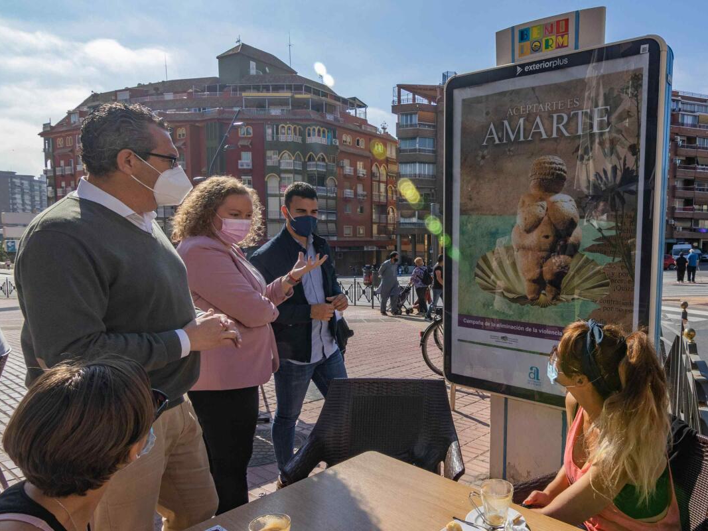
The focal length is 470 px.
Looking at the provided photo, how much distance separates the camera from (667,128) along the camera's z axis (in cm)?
217

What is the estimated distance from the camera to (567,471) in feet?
6.26

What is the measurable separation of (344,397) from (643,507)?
1.51 meters

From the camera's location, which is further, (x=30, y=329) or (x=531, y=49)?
(x=531, y=49)

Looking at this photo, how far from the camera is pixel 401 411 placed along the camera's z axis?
2.68 m

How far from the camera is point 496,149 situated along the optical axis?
270 cm

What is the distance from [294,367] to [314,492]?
130cm

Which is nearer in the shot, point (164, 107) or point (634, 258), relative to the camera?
point (634, 258)

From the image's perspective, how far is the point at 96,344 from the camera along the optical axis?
151 cm

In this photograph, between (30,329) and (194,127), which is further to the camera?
(194,127)

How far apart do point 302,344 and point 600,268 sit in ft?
5.74

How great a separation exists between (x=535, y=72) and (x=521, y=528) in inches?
85.2

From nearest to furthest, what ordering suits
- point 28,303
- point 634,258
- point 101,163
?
point 28,303, point 101,163, point 634,258

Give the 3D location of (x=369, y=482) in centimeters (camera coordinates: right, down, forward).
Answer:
(6, 82, 180)

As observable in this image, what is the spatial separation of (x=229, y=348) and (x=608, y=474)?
1706mm

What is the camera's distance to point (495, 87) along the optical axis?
8.75 ft

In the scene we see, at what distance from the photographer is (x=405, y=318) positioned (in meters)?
12.9

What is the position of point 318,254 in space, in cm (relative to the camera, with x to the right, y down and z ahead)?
(-24, -7, 324)

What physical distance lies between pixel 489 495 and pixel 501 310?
141 cm

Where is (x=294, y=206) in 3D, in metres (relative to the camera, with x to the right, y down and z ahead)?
(-0.39, -0.39, 3.13)

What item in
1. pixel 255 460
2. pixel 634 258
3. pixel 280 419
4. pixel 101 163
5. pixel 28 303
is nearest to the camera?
pixel 28 303

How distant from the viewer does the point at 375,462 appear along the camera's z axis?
196 cm

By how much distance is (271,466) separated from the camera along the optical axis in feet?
12.0
